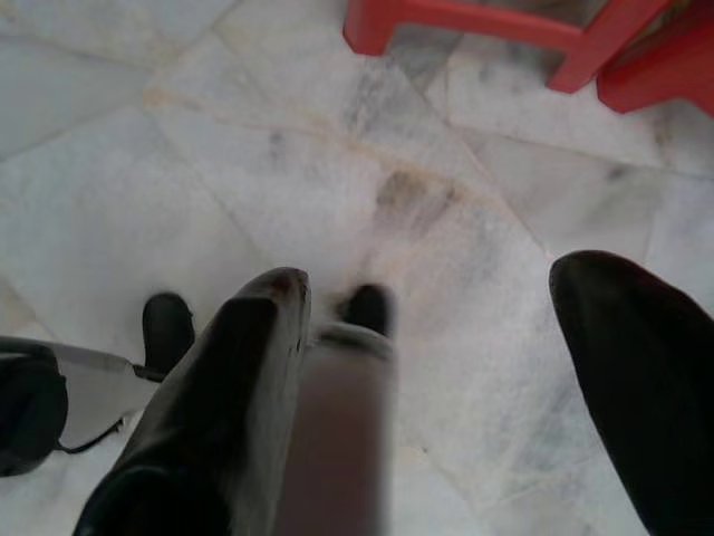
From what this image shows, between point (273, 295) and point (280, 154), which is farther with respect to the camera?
point (280, 154)

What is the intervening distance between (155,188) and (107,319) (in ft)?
0.663

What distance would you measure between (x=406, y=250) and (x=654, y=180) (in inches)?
14.28

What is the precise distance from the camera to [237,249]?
0.641 meters

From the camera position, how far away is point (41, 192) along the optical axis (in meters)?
0.635

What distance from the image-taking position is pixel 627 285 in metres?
0.077

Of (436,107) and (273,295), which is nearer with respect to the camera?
(273,295)

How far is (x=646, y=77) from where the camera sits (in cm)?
53.7

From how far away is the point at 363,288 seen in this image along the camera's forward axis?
0.645 m

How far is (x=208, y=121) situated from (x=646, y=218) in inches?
24.92

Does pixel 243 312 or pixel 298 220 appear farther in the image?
pixel 298 220

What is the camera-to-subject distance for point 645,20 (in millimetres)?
438

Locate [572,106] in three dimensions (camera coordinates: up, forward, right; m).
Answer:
(0.215, 0.624, 0.300)

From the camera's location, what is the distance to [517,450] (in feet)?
2.184

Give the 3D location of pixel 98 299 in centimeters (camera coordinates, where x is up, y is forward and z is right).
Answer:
(-5.4, 64.6, -36.9)

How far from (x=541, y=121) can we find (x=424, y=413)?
447 millimetres

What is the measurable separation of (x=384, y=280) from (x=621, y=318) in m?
0.572

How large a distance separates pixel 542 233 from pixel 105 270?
24.59 inches

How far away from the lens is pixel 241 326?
0.068 m

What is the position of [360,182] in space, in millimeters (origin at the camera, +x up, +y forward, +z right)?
(111, 634, 6)

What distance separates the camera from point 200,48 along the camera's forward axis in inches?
24.39
